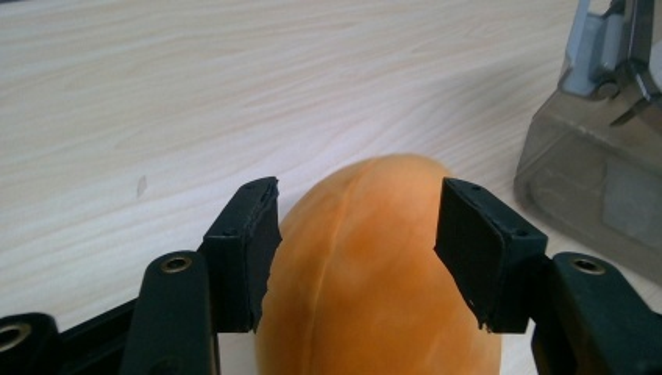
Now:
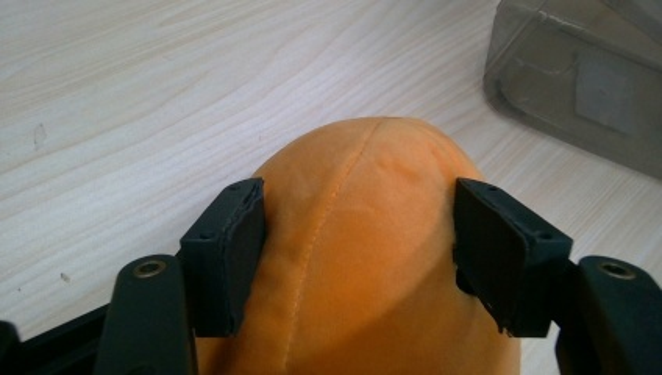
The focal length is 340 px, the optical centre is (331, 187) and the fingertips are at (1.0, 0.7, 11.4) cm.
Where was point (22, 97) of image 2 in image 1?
[135, 154]
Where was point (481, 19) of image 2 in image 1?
[518, 125]
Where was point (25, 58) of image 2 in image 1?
[143, 124]
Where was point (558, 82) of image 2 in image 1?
[587, 191]
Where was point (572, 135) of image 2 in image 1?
[597, 242]
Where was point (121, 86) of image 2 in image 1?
[207, 153]
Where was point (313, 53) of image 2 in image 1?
[365, 141]
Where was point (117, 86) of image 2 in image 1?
[205, 152]
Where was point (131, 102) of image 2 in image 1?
[214, 166]
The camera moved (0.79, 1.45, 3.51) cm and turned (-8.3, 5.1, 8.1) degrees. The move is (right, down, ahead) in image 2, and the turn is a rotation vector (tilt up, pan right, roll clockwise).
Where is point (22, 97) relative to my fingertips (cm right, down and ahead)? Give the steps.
Match in image 1: (135, 154)
Lens distortion: small
Corrected for the turn = (135, 154) rotated by (8.3, -5.1, -8.1) degrees = (81, 133)
Parallax in x = 81 - 22 = 59 px
Pixels from centre = 81 - 331 = -250 px
Depth = (focal length × move right - pixels from centre × move ahead) / parallax = (340 × 0.79 - (-250) × 3.51) / 59 = (268.6 - (-877.5)) / 59 = 1146.1 / 59 = 19.4 cm
Right of the camera ≈ -17.8 cm
Down from the camera ≈ -5.2 cm
Offset = (right, down, depth) - fingertips = (-17.8, -5.2, 19.4) - (1.0, 0.7, 11.4) = (-18.8, -5.9, 8.0) cm
Would the fingertips close on that exact spot? no
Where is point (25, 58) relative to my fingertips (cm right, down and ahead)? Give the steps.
Match in image 1: (143, 124)
Lens distortion: small
Corrected for the turn = (143, 124) rotated by (8.3, -5.1, -8.1) degrees = (82, 99)
Parallax in x = 82 - 25 = 57 px
Pixels from centre = 82 - 331 = -249 px
Depth = (focal length × move right - pixels from centre × move ahead) / parallax = (340 × 0.79 - (-249) × 3.51) / 57 = (268.6 - (-873.99)) / 57 = 1142.59 / 57 = 20.0 cm
Right of the camera = (x - centre x) × depth / focal length = (25 - 331) × 20.0 / 340 = -18.0 cm
Down from the camera = (y - centre y) × depth / focal length = (58 - 187) × 20.0 / 340 = -7.6 cm
Offset = (right, down, depth) - fingertips = (-18.0, -7.6, 20.0) - (1.0, 0.7, 11.4) = (-19.0, -8.3, 8.6) cm
Would the fingertips close on that exact spot? no
